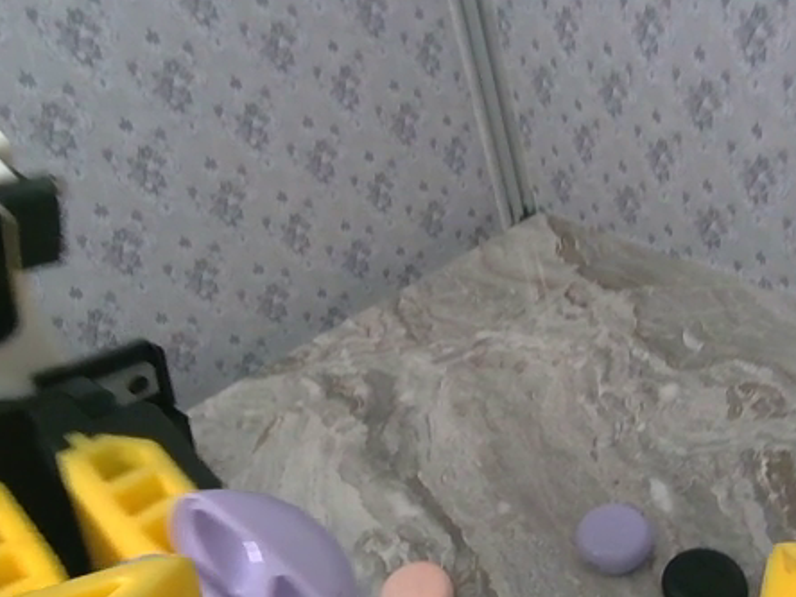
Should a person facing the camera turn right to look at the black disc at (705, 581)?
No

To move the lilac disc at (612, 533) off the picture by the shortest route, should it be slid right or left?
Right

